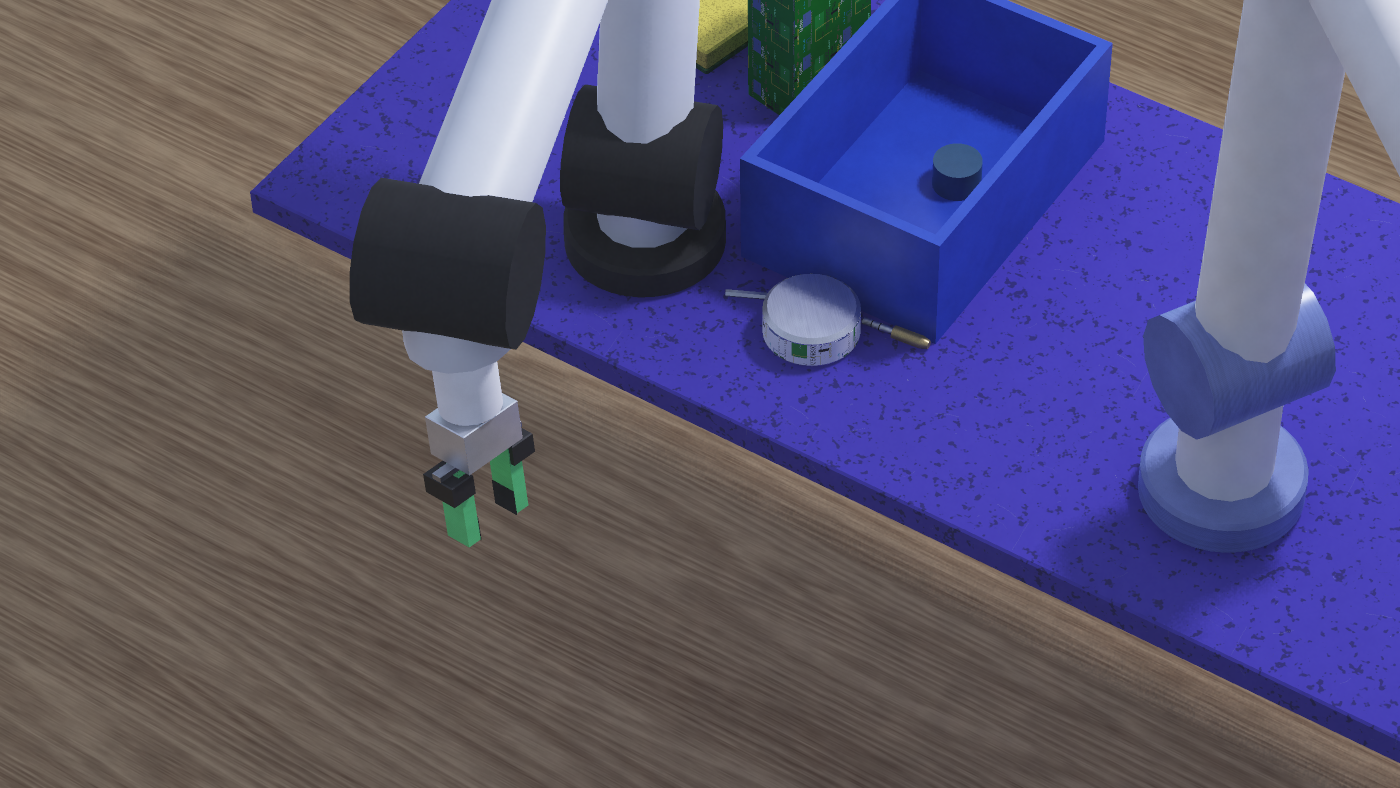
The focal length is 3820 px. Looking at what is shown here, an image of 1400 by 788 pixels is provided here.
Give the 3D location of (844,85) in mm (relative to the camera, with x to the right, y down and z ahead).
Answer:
(129, -275, 3402)

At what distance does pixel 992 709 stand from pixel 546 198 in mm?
819

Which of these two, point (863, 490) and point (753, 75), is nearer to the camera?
point (863, 490)

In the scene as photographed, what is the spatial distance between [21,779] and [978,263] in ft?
3.92

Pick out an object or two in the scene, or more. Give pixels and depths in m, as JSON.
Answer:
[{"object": "plug", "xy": [900, 334], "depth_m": 3.302}]

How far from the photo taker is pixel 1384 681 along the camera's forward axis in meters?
3.05

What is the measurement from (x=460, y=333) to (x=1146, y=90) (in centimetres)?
191.0

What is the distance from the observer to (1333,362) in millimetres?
3042

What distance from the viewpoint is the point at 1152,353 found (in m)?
3.08

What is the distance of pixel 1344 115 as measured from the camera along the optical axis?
14.788 feet

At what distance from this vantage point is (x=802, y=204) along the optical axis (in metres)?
3.29

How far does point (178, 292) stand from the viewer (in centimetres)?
433.9

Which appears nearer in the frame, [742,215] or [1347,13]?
[1347,13]

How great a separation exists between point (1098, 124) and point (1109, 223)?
0.10 m

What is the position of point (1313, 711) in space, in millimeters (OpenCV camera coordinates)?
(489, 253, 3050)

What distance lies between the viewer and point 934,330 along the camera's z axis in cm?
329.6

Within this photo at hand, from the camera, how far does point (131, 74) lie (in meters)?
4.59

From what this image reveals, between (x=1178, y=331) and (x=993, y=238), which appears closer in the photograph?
(x=1178, y=331)
